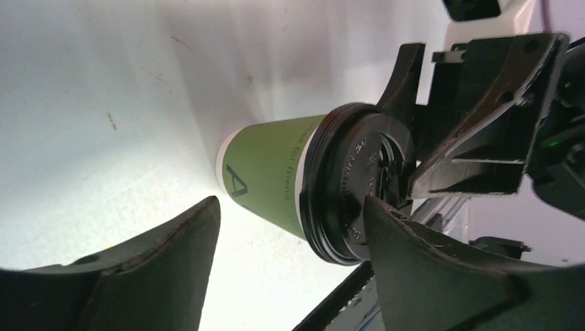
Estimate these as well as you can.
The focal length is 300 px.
Operator: Is the lid near (352, 183) at a distance of less than 1 centimeter from the tips of the gripper fingers?
Robot: No.
